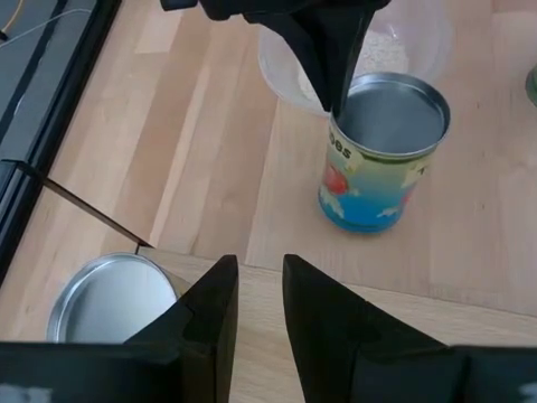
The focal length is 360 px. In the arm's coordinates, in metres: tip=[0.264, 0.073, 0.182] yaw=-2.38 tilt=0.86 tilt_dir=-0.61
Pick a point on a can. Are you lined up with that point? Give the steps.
Can: pixel (389, 127)
Going straight down, the gripper lands at: (296, 346)
Gap right in the picture: about 0.073 m
Gap up in the picture: about 0.110 m
Picture right, in the arm's axes = (cos(yaw), sin(yaw)) = (cos(-2.38), sin(-2.38)) = (-0.724, -0.690)
Picture up, in the arm's axes = (-sin(yaw), cos(yaw)) = (0.690, -0.724)
Move = gap right * picture right + gap up * picture up = 0.073 * (-0.724, -0.690) + 0.110 * (0.690, -0.724) = (0.023, -0.130) m
Target = tip + move = (0.264, 0.073) + (0.023, -0.130) = (0.287, -0.057) m
Length of the move = sqrt(0.023^2 + (-0.130)^2) = 0.132 m
Lined up (within 0.02 m)? 0.132 >= 0.02, so no
